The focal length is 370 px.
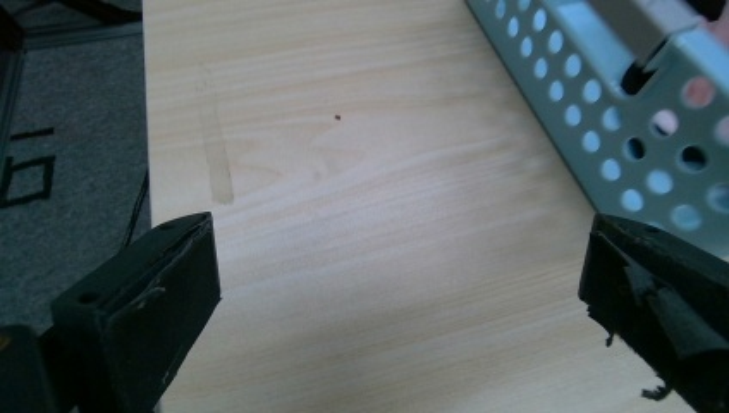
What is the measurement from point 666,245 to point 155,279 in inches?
3.72

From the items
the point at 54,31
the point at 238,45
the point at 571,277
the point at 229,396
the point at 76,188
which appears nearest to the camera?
the point at 229,396

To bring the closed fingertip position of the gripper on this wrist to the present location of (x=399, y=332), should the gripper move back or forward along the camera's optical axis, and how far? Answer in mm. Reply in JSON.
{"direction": "forward", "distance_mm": 35}

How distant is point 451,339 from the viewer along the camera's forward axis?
0.487 ft

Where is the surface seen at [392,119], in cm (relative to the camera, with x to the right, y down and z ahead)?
(1.5, -4.5, 19.4)

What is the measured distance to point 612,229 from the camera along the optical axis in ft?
0.257

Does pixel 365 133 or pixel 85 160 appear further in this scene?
pixel 85 160

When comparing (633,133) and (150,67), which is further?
(150,67)

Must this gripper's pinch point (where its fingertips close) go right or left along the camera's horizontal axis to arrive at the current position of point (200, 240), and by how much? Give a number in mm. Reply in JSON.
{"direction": "left", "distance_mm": 45}

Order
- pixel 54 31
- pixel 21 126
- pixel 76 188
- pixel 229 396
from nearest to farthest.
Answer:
pixel 229 396 → pixel 76 188 → pixel 21 126 → pixel 54 31

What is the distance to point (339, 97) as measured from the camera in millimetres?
199

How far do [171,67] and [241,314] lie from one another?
0.144 m

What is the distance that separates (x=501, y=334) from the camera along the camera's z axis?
0.150 metres

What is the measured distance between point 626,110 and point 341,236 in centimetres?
12.3

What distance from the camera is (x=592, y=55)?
5.87 inches

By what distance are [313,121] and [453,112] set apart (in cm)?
7.3

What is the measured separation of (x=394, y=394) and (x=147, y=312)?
104mm

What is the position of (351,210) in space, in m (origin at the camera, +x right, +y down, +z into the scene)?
(-0.006, 0.002, 0.171)

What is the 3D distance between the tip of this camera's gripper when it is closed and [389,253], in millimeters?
51

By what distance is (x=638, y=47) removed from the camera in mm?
116

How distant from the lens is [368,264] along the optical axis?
0.161 metres

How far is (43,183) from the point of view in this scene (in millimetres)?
857

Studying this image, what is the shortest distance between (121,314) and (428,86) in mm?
184

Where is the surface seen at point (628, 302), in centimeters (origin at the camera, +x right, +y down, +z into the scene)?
(5.3, 1.9, 7.4)

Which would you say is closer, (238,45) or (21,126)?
(238,45)

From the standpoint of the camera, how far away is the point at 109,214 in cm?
82.8

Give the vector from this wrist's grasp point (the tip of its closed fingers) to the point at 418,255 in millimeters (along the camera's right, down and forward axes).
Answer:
(14, 14, 49)
